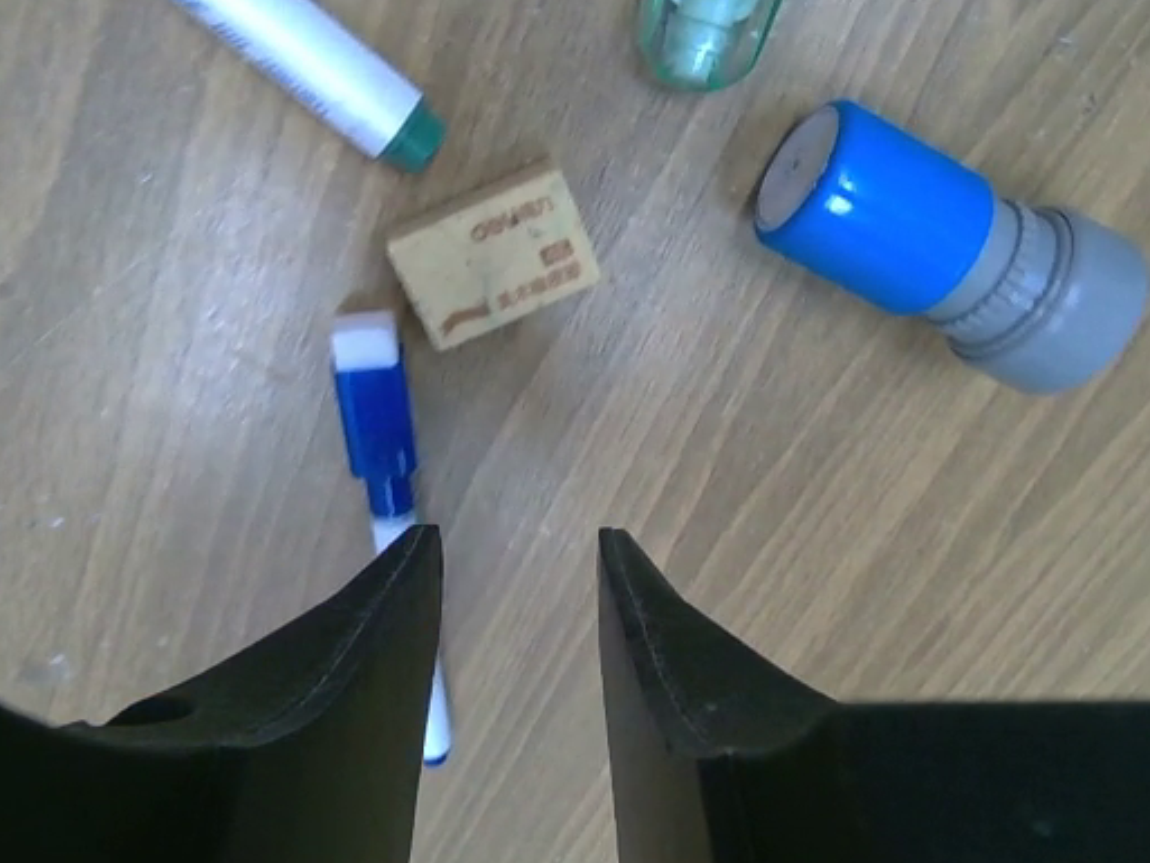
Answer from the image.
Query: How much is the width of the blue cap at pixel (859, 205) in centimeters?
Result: 2.6cm
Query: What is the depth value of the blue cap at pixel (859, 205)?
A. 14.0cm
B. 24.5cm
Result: A
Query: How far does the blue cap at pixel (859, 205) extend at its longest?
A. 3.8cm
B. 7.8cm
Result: A
